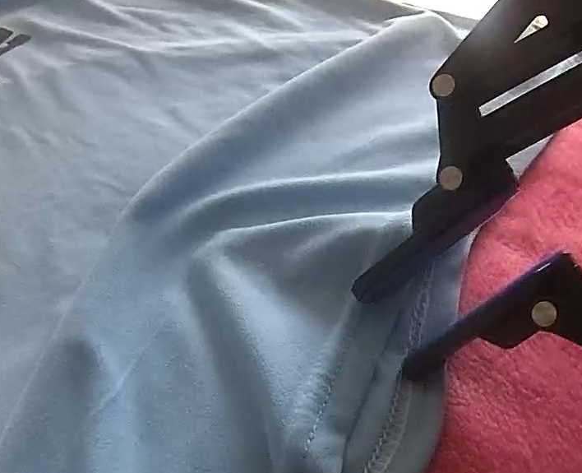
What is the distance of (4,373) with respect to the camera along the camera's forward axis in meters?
0.18

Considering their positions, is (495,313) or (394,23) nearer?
(495,313)

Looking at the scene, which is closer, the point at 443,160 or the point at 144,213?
the point at 443,160

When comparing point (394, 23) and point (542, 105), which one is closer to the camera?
point (542, 105)

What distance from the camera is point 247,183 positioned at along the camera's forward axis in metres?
0.24

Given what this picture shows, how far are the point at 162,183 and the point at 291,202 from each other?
50 millimetres

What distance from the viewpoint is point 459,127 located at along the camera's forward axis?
0.17m

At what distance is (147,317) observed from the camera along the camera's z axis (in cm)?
19.7

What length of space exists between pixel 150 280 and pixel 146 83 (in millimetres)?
144

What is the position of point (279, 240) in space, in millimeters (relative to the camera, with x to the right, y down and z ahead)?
(-4, 1, 219)

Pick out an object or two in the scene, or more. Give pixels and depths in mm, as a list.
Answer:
- spread blue T-shirt (21, 241): 229 mm

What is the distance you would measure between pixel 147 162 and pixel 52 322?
88 mm

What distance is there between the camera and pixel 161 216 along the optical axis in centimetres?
23.0

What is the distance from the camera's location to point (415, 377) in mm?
176

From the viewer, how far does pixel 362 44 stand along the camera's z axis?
326 mm

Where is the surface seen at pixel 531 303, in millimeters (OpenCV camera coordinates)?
(64, 16, 155)

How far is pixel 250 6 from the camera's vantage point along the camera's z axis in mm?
383

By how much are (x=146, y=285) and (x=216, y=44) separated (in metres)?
0.18
